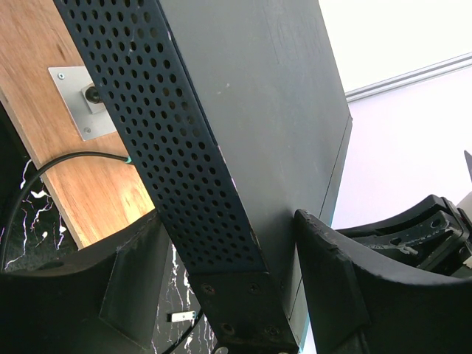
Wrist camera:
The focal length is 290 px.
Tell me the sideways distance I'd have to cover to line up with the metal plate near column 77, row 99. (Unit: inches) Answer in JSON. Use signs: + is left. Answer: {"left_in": 9}
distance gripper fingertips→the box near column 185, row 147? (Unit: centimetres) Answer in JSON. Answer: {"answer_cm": 6}
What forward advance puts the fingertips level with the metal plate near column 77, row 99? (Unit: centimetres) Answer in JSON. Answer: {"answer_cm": 25}
